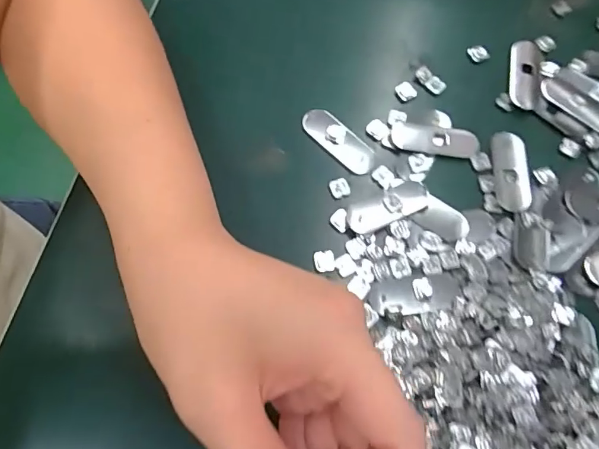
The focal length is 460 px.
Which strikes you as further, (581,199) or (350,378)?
(581,199)

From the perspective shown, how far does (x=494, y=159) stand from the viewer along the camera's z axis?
268 millimetres

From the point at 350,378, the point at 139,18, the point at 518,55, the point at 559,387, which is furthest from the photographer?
the point at 518,55

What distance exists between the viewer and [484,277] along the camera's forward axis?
244 millimetres

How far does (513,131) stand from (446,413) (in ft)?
0.548

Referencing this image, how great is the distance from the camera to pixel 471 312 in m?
0.237

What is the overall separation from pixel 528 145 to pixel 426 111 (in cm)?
6.3

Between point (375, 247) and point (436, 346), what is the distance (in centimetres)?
5.9

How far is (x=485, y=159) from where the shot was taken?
0.876 feet

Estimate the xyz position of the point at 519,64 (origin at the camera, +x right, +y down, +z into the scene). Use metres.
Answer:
(0.136, -0.099, 0.283)

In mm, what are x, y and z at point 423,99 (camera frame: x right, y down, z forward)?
(76, -77, 280)

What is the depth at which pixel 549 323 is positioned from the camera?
235 millimetres

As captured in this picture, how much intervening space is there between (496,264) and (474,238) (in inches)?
0.69

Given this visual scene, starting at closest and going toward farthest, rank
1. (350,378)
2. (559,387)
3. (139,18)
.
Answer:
(350,378), (559,387), (139,18)

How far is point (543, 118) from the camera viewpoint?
0.276 meters

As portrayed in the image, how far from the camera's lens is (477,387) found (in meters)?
0.221

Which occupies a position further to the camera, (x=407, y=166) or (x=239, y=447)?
(x=407, y=166)

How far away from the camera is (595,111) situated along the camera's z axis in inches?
10.81

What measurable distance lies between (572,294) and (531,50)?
0.502 ft

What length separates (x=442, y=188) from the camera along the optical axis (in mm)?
260

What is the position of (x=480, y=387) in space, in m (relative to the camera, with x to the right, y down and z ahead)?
(0.087, 0.079, 0.221)
